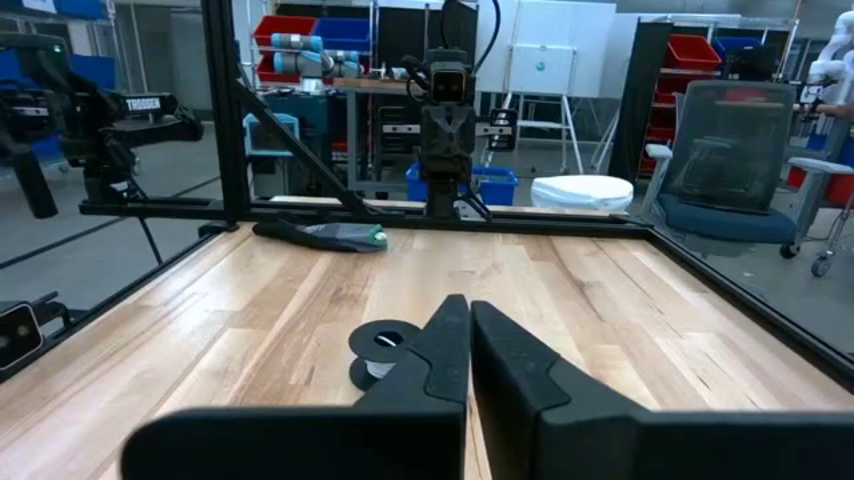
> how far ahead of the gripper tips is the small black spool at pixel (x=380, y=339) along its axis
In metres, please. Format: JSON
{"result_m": 0.224}
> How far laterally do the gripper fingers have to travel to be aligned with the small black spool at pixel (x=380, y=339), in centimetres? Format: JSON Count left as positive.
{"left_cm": 5.2}
